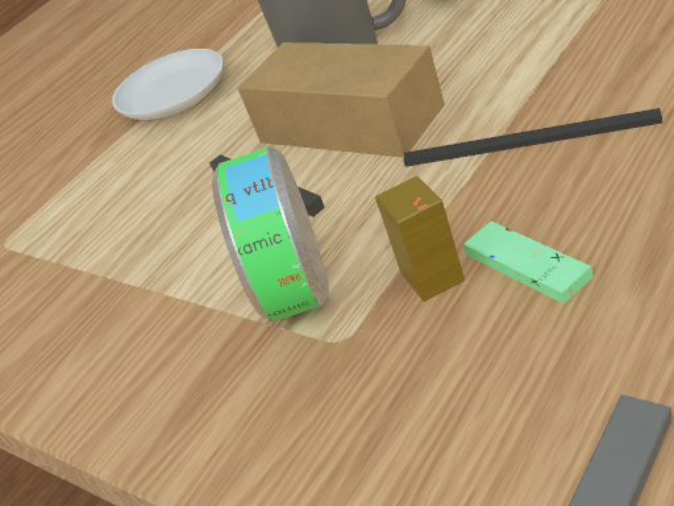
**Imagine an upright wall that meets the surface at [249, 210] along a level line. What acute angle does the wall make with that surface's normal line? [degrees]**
36 deg

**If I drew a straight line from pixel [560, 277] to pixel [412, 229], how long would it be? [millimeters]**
73 mm

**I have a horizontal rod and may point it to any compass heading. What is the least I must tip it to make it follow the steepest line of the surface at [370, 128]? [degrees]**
90 deg

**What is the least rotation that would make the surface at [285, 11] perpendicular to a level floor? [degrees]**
2 deg

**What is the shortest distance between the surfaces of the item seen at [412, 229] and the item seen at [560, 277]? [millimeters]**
10 mm

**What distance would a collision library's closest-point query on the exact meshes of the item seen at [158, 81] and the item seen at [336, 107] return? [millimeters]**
75 mm

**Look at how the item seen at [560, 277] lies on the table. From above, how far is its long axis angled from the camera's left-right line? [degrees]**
51 deg

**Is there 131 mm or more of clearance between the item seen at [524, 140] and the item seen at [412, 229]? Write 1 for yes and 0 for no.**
0

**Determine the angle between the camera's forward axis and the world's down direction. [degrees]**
52 deg

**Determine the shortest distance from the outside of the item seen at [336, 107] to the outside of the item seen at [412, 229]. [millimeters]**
96 mm

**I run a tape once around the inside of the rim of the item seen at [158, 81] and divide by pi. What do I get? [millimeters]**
88 mm

